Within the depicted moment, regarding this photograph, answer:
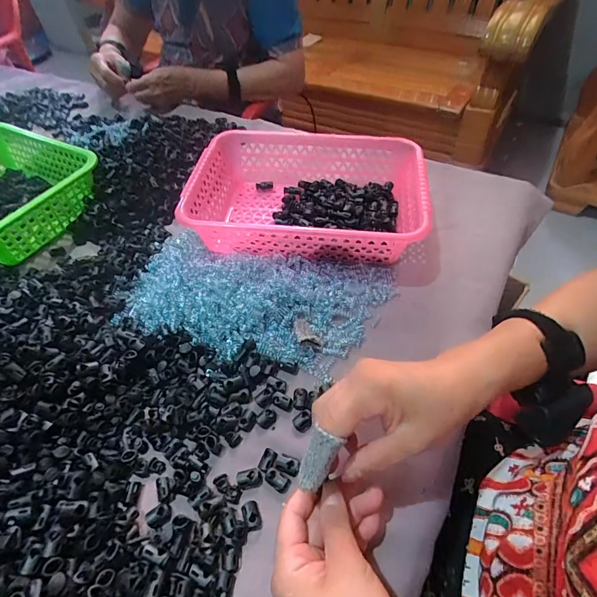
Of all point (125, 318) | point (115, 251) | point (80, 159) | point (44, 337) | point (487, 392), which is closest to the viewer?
point (487, 392)

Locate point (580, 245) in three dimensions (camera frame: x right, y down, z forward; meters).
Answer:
(0.924, -0.175, 1.234)

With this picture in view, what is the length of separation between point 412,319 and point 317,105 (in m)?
1.291

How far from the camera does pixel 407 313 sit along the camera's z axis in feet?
1.468

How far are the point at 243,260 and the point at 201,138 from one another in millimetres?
350

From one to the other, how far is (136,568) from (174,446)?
94 mm

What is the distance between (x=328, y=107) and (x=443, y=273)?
1198 millimetres

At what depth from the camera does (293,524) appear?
0.269m

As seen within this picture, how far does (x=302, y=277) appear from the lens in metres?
0.471

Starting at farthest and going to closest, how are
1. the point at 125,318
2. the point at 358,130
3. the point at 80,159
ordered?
1. the point at 358,130
2. the point at 80,159
3. the point at 125,318

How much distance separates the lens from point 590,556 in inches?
8.04

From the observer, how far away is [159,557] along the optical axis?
28.9 centimetres

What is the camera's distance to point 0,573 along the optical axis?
0.265 metres

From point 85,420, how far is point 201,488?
13.3 centimetres

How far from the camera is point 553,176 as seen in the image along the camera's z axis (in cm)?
125.7

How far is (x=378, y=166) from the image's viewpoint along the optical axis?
22.76 inches

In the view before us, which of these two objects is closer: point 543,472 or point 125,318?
point 543,472

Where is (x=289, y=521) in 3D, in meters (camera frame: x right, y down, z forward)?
(-0.006, 0.160, 0.271)

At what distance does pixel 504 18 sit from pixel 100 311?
1.126m

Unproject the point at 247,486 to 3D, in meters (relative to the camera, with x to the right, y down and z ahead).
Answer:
(-0.045, 0.167, 0.336)

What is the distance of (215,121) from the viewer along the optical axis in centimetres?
79.3

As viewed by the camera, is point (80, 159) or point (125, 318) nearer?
point (125, 318)

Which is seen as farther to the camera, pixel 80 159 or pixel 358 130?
pixel 358 130
